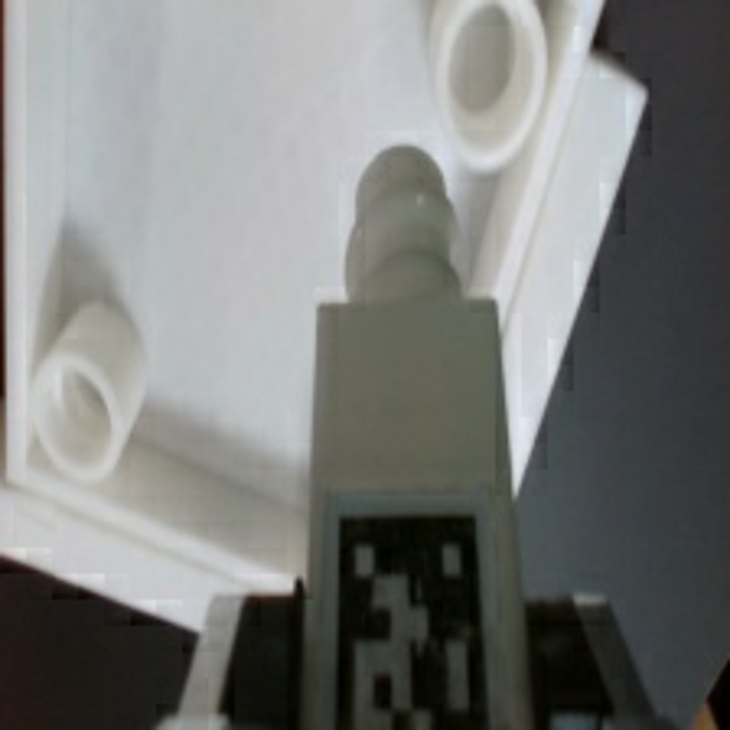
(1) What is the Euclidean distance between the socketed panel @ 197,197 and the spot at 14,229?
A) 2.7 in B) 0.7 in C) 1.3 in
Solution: A
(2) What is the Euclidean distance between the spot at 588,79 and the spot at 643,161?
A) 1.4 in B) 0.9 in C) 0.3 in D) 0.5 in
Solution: A
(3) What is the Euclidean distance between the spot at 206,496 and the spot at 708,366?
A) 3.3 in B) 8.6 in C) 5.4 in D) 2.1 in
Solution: B
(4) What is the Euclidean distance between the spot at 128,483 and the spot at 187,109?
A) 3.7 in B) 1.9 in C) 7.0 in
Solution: A
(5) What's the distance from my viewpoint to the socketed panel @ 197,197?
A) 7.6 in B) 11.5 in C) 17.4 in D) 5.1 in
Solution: A
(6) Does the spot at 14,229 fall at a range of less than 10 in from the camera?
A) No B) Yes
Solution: B
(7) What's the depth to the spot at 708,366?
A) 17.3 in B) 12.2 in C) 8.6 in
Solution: C
